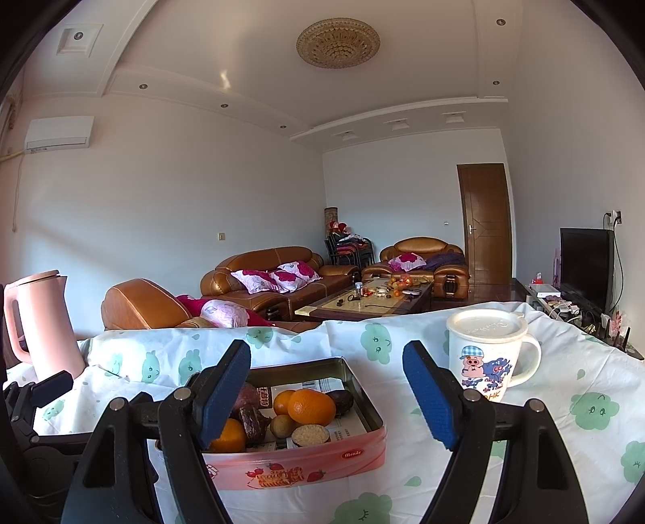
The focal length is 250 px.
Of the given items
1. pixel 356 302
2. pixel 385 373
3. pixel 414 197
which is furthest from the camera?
pixel 414 197

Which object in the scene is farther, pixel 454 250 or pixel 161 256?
pixel 454 250

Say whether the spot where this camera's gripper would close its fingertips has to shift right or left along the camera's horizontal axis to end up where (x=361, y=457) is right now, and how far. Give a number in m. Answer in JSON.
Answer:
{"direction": "right", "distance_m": 0.028}

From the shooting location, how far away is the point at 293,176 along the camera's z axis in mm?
4023

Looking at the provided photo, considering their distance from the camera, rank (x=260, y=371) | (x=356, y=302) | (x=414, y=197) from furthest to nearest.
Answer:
(x=414, y=197)
(x=356, y=302)
(x=260, y=371)

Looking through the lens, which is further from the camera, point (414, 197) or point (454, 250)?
point (414, 197)

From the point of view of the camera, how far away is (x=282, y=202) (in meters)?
3.804

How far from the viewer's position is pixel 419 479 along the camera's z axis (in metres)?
0.143

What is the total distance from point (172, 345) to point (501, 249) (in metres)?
4.635

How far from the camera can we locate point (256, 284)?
8.012 feet

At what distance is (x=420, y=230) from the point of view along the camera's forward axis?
4.114 metres

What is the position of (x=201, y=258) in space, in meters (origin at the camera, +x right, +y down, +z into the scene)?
(-1.432, -0.229, 2.605)

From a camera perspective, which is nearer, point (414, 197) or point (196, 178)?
point (196, 178)

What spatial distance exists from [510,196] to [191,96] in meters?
5.042

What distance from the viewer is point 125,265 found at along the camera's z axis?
1.824 m

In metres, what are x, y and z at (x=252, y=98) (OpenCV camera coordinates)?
(-0.950, -2.329, 2.492)

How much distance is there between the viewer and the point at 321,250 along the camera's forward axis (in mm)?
4614

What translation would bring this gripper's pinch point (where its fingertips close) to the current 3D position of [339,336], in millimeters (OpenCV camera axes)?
(20, 49, 225)

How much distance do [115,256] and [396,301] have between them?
256.5 centimetres

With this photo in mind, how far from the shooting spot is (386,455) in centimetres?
18.0

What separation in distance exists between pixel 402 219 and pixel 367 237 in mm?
753

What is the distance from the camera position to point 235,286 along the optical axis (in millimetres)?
2496

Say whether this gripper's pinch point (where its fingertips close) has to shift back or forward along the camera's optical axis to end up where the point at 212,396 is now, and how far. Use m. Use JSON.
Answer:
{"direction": "back", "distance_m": 0.057}

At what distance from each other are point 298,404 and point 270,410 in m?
0.078

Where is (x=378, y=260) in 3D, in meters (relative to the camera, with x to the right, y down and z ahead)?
(0.988, -0.322, 4.514)

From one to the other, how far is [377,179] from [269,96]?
2535 millimetres

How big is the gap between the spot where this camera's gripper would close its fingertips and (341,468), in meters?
0.124
